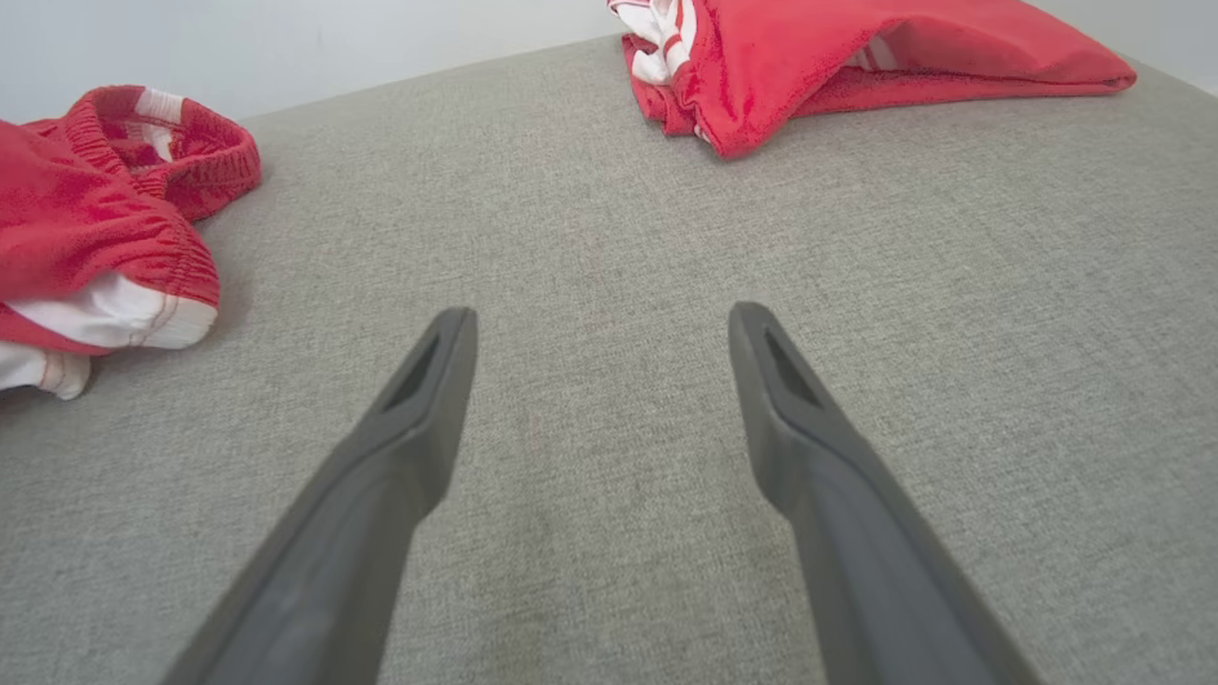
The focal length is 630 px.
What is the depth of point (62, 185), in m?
0.187
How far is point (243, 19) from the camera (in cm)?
50.5
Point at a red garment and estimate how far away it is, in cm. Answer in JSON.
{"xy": [834, 29], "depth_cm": 24.2}
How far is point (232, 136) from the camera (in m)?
0.291
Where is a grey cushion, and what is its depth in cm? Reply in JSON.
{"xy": [1108, 299], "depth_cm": 17.7}
